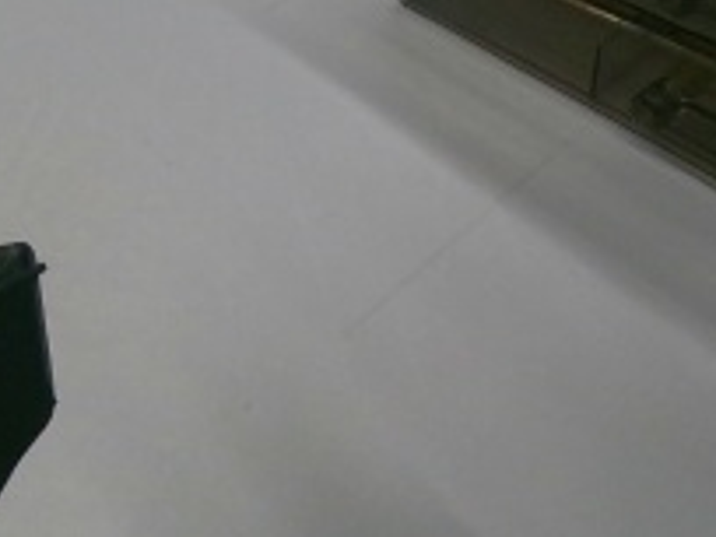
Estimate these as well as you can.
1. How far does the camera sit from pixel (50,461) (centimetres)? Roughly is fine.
I'd say 18 centimetres.
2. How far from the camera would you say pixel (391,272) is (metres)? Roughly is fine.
Looks like 0.19 metres.
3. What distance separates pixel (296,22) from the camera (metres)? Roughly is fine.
Looks like 0.26 metres.
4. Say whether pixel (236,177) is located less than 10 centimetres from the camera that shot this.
no
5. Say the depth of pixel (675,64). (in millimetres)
The depth is 185 millimetres.
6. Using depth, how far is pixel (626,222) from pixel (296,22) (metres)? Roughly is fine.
Around 0.14 metres.
